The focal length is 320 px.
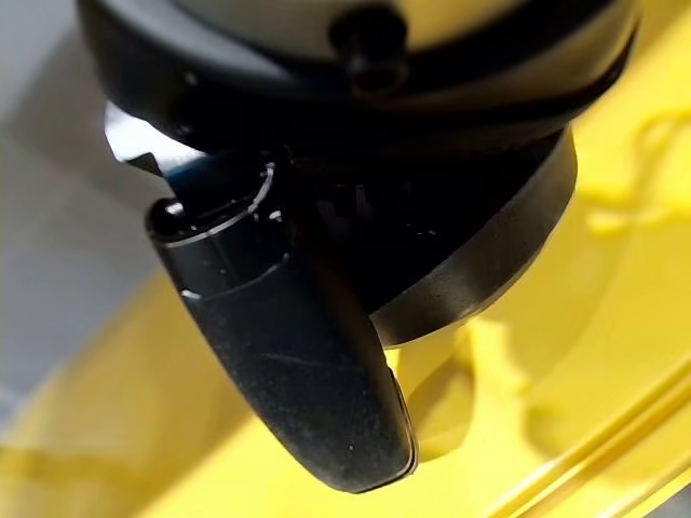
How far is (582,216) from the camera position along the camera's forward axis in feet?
0.419

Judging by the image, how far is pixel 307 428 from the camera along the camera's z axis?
0.066 meters

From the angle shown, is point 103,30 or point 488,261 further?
point 488,261

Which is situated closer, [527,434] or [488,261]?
[488,261]

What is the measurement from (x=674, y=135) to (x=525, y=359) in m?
0.102

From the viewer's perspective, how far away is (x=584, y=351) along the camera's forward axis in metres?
0.111

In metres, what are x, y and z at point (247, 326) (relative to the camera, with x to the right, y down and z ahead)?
(-0.017, 0.010, 0.056)

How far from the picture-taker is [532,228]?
8.0 centimetres

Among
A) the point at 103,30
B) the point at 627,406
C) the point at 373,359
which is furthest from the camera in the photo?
the point at 627,406

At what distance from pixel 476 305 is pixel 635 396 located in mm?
64

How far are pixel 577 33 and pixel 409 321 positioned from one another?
2.50 inches

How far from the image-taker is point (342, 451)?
0.230 ft

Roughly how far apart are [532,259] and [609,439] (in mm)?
64

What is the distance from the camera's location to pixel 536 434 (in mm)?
108

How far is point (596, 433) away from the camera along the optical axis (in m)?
0.101

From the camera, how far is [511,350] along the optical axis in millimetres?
121

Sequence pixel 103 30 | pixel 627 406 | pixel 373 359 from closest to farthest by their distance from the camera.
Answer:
pixel 103 30, pixel 373 359, pixel 627 406

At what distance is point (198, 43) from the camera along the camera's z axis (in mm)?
44

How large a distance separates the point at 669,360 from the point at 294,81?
5.15 inches

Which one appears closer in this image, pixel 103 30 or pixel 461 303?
pixel 103 30

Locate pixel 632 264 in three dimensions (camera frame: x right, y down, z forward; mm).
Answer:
(100, -2, 113)

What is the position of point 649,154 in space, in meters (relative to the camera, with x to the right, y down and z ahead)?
(0.116, -0.044, 0.123)

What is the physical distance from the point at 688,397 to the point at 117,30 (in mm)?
157
